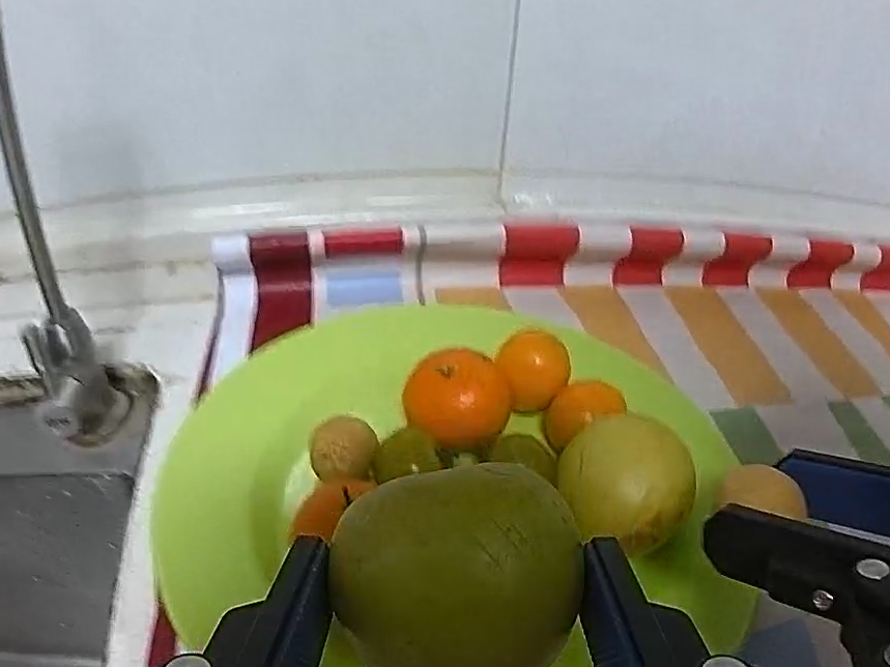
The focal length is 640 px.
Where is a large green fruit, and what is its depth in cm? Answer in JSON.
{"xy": [453, 572], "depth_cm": 9.4}
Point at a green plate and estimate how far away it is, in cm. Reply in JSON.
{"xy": [234, 479], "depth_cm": 21.5}
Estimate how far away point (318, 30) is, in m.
0.265
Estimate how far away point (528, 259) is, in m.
0.345
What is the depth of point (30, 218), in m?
0.205
